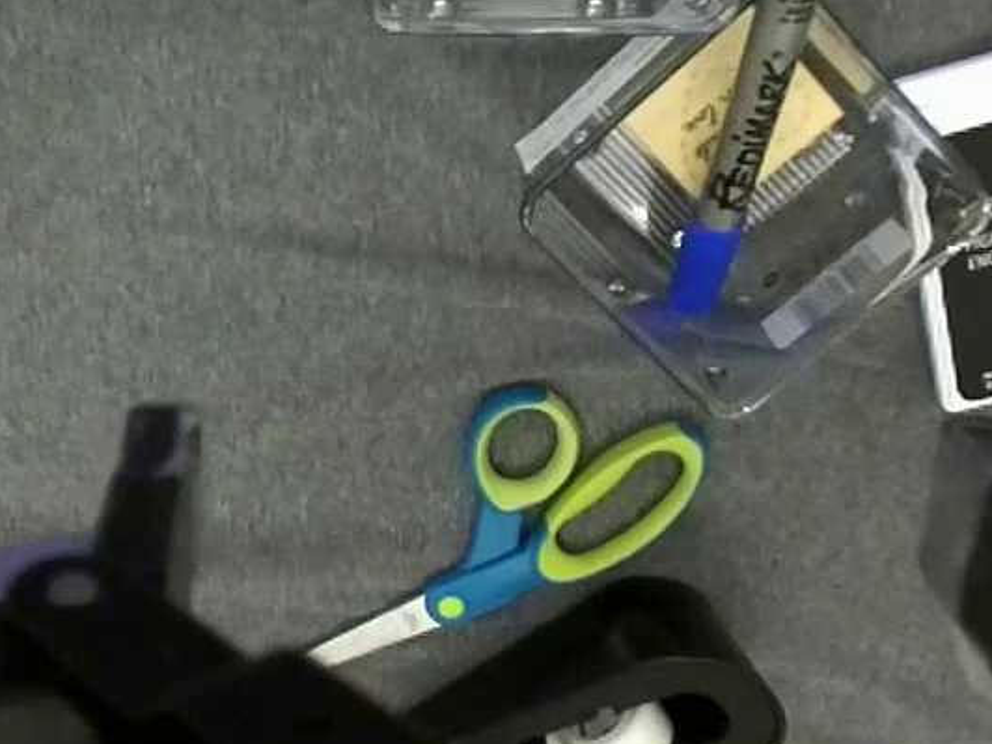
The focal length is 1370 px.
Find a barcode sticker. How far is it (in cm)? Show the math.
Pixel: (873, 258)
Endpoints: (770, 342), (907, 233)
Apparent span = sqrt((907 - 770)**2 + (342 - 233)**2) = 175 px
Physical span ~ 5.9 cm
Depth = focal length * physical span / apparent span = 1370 * 5.9 / 175 = 46.2 cm
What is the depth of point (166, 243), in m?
0.492
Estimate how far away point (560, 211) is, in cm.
48.1
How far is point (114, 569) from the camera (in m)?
0.118
